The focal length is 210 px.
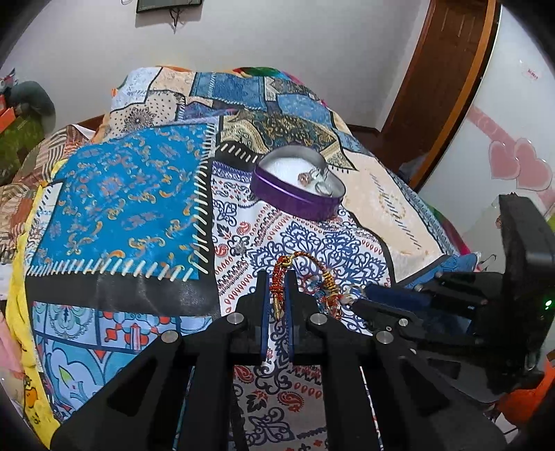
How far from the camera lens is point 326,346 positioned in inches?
2.53

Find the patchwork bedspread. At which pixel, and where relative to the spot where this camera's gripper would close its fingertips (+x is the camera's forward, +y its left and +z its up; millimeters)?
(121, 208), offset (35, 151, 49)

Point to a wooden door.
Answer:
(441,80)

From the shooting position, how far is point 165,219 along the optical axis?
0.180 meters

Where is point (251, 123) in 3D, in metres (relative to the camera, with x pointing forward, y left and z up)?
(0.293, 0.040, 0.150)

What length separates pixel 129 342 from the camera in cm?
10.6

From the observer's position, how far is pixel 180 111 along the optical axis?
486mm

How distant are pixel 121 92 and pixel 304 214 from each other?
2.129ft

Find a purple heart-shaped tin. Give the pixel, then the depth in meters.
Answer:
[295,198], 0.210 meters

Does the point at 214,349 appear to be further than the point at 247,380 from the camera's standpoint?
No

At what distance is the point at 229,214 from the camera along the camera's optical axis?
0.216 metres

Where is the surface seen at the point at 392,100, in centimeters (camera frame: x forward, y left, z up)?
(171.9, -119.1, 128.0)

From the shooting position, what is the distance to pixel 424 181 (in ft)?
3.663

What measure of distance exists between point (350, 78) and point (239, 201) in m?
1.898

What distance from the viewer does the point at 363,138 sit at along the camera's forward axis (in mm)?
1933

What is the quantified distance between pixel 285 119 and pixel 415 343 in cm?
37.7

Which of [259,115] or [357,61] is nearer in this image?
[259,115]

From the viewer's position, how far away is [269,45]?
1089 millimetres

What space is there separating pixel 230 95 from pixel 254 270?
655 mm

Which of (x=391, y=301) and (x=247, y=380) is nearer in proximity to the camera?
(x=247, y=380)
